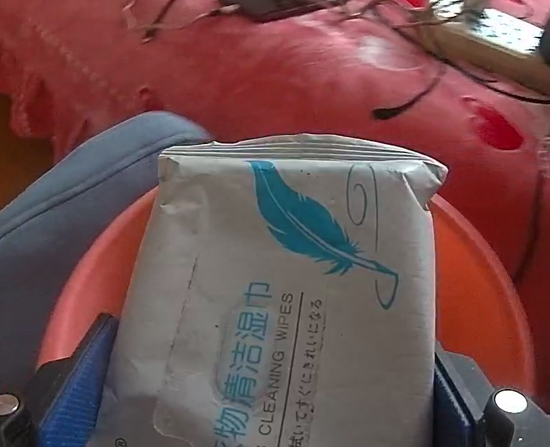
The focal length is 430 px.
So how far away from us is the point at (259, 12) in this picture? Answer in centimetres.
I'd say 36.3 cm.
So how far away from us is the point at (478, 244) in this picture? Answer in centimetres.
I'd say 19.8 cm.
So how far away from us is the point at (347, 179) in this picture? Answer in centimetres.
I'd say 11.4 cm.
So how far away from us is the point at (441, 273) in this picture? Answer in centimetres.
I'd say 21.7 cm.
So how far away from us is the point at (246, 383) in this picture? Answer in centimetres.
I'd say 9.2 cm.
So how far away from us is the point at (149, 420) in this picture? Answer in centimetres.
I'd say 8.8 cm.
